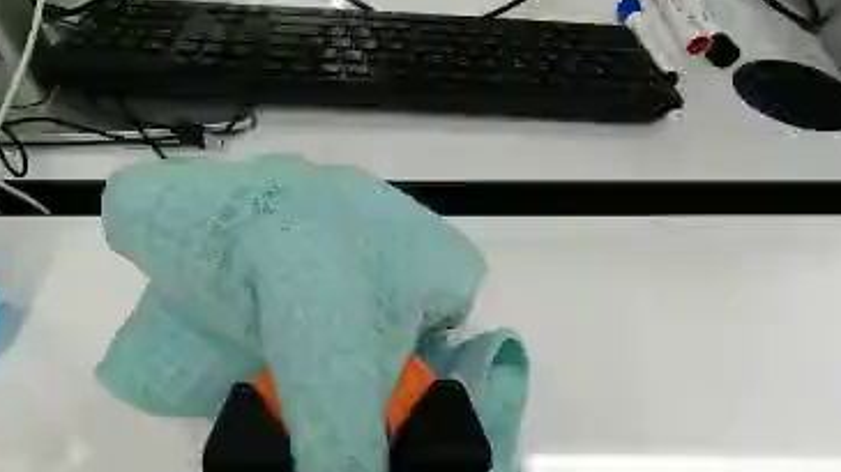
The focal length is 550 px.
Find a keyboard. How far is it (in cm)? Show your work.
Pixel: (137, 44)
Opposite edges: (58, 44), (670, 75)
Apparent size = √((670 − 58)² + (75 − 44)²) = 613 px
Real size ≈ 43.9 cm
Distance = focal length × real size ÷ apparent size = 550 × 43.9 ÷ 613 = 39.4 cm
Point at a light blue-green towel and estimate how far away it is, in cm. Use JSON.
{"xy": [296, 268], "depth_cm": 13.0}
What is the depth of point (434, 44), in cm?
41.0
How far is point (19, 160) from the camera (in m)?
0.372
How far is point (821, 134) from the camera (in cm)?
38.8
